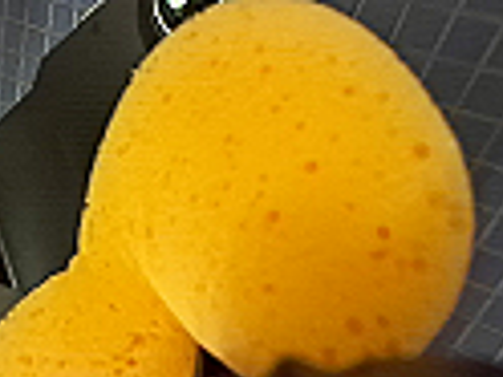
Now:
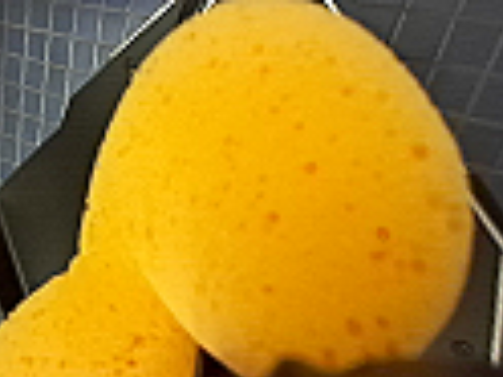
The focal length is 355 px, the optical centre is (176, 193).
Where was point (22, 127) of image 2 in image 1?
[0, 88]
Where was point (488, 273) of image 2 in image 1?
hidden
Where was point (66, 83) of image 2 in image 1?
[45, 46]
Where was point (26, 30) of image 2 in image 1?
out of view
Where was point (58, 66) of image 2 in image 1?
[37, 29]
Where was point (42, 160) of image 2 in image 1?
[17, 118]
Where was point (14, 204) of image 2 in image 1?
out of view
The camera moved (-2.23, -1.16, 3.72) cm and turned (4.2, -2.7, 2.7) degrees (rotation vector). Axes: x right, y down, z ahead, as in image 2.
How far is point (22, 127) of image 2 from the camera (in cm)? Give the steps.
In image 1: (0, 88)
Lens distortion: small
Corrected for the turn = (0, 88) rotated by (-4.2, 2.7, -2.7) degrees = (19, 125)
Disparity in x = 19 - 22 = -3 px, too small to triangulate
Depth: about 69.1 cm
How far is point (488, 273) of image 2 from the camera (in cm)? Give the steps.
In image 1: hidden, so can't triangulate
Depth: about 19.4 cm
